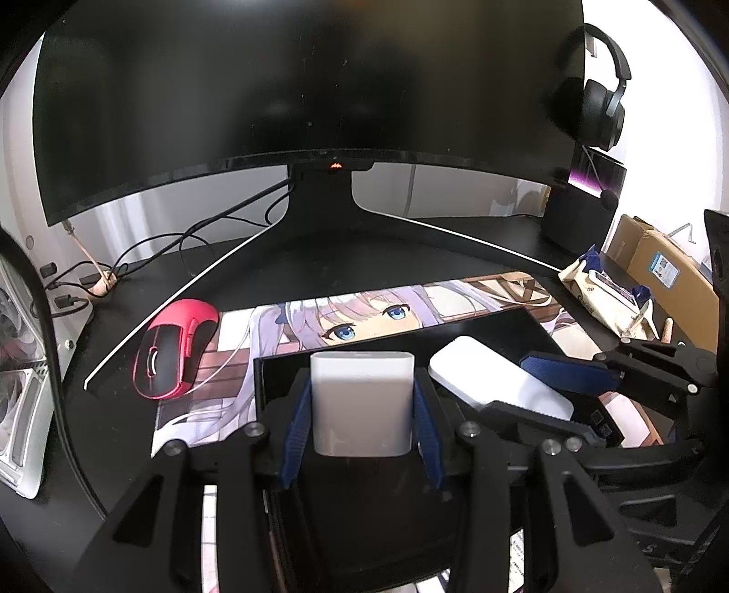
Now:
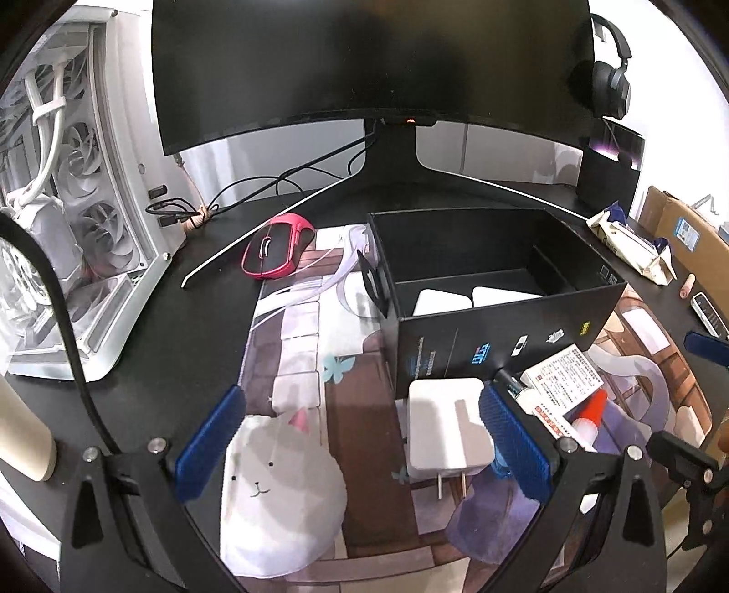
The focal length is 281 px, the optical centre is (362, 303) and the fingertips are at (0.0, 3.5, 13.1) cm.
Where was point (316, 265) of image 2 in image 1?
[217, 378]
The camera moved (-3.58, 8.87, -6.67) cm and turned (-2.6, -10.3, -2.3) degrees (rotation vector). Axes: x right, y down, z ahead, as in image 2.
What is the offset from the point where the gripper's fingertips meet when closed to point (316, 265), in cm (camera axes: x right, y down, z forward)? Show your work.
In image 1: (217, 378)
Lens distortion: too large to triangulate
Depth: about 29.2 cm
Right of the camera: about -4.8 cm
Down from the camera: about -4.1 cm
From the fingertips = (right, down, depth) - fingertips = (-4.8, -4.1, 29.2) - (0.0, 3.5, 13.1) = (-4.8, -7.6, 16.1) cm
If I closed now, would that point be between the fingertips? no
